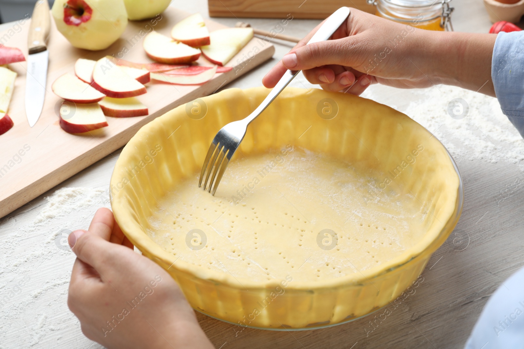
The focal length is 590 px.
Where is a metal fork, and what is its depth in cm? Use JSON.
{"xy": [240, 126], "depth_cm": 47.0}
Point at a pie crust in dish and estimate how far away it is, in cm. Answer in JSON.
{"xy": [289, 205], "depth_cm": 47.4}
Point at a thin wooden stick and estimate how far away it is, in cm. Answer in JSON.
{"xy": [268, 33], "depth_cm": 69.2}
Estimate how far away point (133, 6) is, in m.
0.684
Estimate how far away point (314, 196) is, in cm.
47.9
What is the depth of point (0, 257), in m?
0.454
